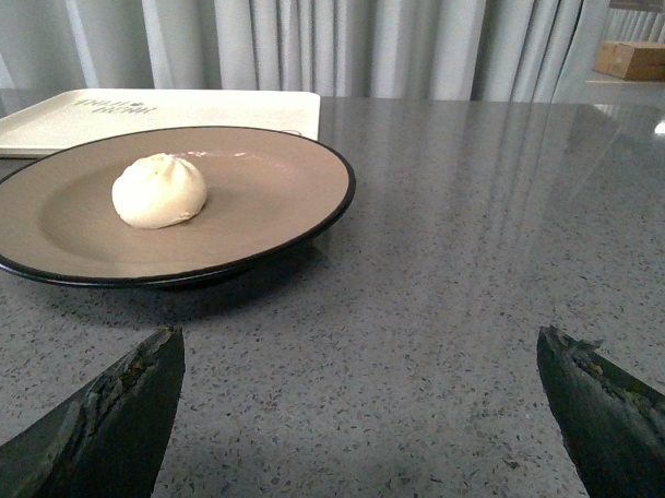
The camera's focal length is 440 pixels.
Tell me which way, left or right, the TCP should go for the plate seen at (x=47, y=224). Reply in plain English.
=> Relative to my fingers, the plate seen at (x=47, y=224) is on my left.
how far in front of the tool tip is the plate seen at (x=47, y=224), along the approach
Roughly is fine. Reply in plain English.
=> Projected onto the approach axis, the distance from the fingertips to the plate seen at (x=47, y=224) comes to 6 in.
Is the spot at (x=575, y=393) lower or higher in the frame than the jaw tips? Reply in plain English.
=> In the frame, the spot at (x=575, y=393) appears lower than the jaw tips.
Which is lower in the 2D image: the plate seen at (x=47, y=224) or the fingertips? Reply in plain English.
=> In the 2D image, the fingertips appear lower than the plate seen at (x=47, y=224).
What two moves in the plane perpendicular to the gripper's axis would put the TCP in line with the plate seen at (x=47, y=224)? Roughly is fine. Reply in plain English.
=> Aligning the claw with the plate seen at (x=47, y=224) in the end effector's frame takes 7 in left and 2 in down.
